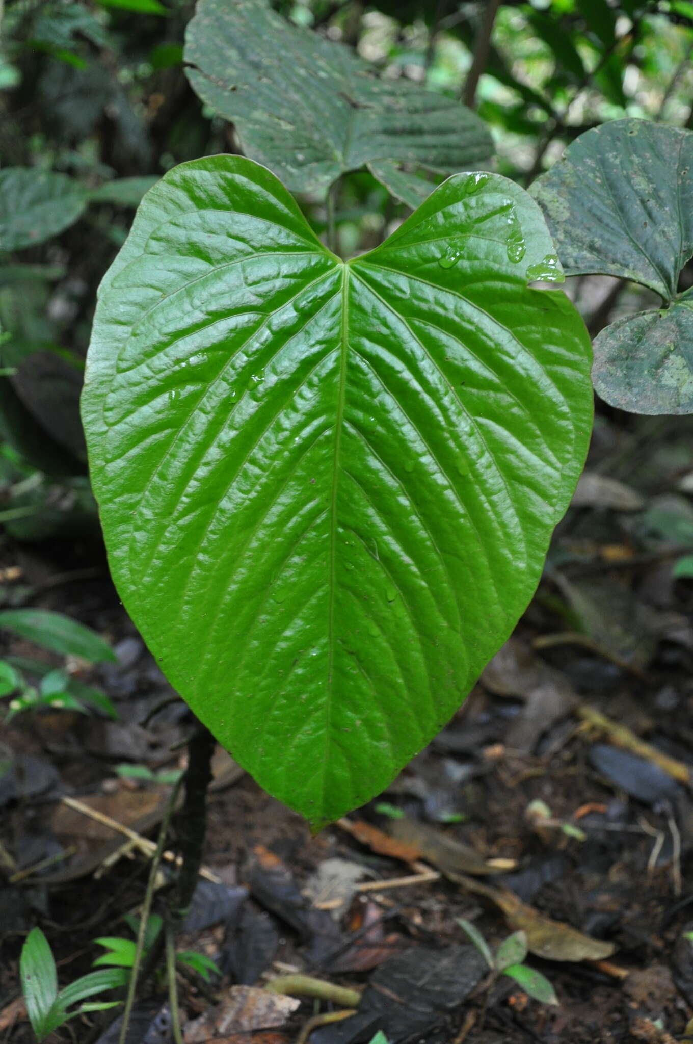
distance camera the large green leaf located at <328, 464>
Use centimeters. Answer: 38.6cm
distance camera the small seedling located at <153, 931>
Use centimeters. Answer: 50.8cm
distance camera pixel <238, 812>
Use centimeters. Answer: 66.3cm
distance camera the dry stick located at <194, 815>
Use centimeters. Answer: 48.7cm
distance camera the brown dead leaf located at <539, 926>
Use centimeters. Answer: 57.6cm
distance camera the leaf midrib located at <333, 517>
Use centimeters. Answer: 38.5cm
